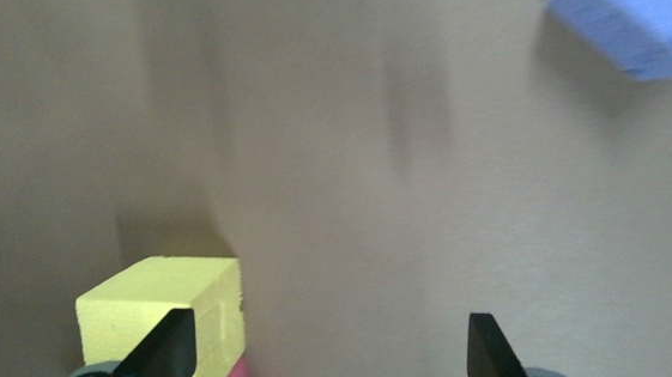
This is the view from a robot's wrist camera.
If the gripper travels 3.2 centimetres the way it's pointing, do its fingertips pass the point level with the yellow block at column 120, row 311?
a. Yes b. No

b

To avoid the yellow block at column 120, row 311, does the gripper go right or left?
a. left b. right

b

